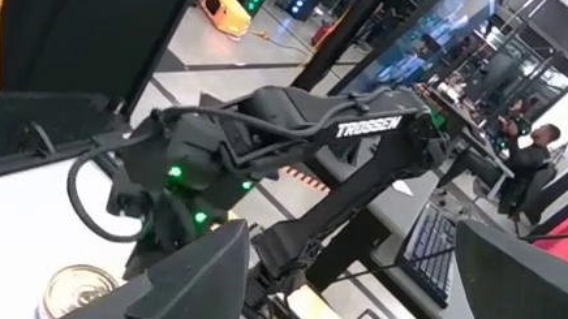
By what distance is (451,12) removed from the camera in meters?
0.922

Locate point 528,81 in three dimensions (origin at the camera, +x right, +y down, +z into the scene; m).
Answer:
(2.642, -0.845, 4.392)

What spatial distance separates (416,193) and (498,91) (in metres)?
3.892

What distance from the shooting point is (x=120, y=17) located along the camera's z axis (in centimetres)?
160.8

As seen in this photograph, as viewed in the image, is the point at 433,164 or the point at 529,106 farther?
the point at 529,106

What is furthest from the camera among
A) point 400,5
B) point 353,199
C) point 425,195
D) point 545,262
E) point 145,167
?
point 425,195

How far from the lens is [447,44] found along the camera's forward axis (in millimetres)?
1196

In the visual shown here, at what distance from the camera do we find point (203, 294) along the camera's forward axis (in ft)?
0.248

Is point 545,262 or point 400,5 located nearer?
point 545,262

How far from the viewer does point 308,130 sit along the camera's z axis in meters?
0.411

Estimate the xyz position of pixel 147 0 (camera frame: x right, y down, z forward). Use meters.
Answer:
(-0.497, -0.583, 1.595)

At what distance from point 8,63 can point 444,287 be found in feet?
5.436

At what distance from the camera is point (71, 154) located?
0.738m

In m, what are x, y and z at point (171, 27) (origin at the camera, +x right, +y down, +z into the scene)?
(-0.440, -0.517, 1.703)

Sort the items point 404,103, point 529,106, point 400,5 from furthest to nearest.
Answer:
point 529,106
point 400,5
point 404,103

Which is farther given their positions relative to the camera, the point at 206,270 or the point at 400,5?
the point at 400,5

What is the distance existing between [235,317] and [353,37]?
95.1 centimetres

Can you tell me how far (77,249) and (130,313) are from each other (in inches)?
24.53

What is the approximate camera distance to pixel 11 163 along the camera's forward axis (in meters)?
0.650

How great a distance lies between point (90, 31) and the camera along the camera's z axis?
1612 millimetres

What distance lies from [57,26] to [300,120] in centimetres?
147.7

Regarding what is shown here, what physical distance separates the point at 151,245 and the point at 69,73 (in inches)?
58.76

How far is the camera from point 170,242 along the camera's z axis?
0.421 metres
